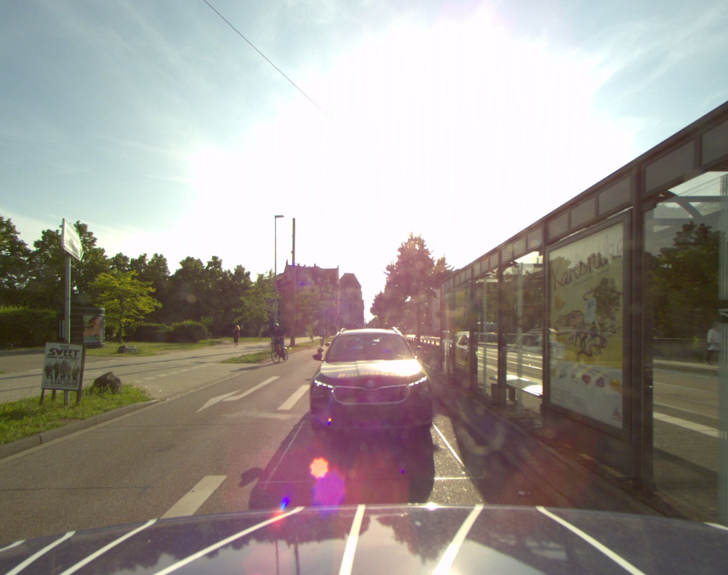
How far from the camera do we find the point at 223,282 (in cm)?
5614

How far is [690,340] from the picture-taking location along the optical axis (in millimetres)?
22491

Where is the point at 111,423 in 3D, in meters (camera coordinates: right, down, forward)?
(-4.57, 2.47, 6.04)

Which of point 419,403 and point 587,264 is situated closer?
point 587,264

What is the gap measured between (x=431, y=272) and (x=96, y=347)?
68.4ft

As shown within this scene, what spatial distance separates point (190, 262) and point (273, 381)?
1970 inches

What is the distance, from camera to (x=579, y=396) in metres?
3.25

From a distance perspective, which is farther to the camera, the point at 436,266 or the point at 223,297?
the point at 223,297

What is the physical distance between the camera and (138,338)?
36763 mm

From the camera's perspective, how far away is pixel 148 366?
13.7 metres

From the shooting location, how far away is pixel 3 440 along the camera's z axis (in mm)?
4815

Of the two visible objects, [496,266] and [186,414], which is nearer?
[496,266]

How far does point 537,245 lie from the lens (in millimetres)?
4272

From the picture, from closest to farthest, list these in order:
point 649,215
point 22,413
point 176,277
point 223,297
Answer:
1. point 649,215
2. point 22,413
3. point 176,277
4. point 223,297

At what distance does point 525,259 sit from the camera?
4644mm

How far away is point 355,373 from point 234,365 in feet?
40.3

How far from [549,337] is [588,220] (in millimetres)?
1271

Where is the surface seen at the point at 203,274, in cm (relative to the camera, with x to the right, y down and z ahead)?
(-2461, -167, 5393)

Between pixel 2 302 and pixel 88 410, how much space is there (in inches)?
1525

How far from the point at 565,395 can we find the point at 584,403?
1.02 ft

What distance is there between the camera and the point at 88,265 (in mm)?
39321

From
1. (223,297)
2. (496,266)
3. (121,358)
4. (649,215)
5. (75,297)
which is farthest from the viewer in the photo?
(223,297)

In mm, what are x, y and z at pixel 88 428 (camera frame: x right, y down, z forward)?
(-4650, 2375, 5599)
